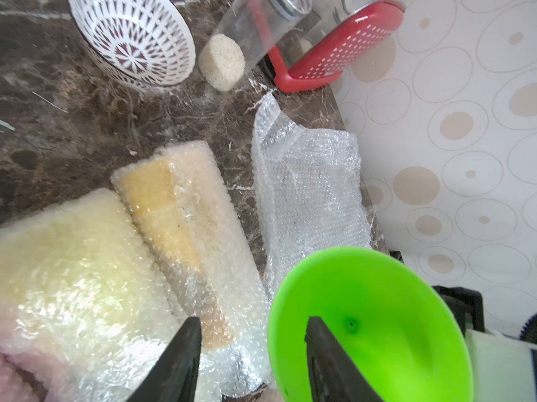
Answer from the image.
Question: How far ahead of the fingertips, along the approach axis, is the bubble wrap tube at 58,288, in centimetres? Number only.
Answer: 2.9

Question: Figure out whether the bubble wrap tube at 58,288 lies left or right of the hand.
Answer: left

